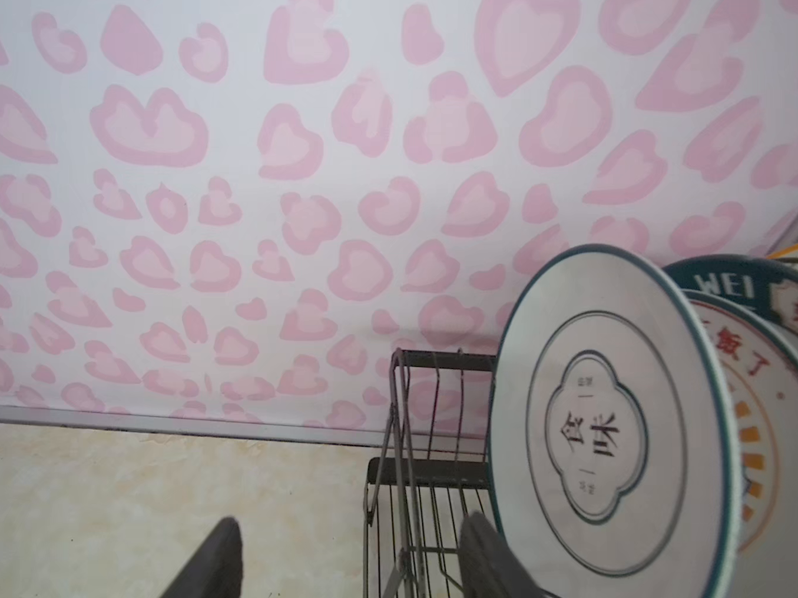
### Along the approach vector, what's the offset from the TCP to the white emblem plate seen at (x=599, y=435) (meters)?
~0.103m

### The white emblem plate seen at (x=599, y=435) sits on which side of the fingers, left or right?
right

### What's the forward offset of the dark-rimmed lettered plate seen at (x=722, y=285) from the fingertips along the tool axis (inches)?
~5.5in

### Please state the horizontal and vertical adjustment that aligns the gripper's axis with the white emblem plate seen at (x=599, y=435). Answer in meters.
right: 0.141m; down: 0.066m

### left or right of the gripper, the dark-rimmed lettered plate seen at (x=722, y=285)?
right

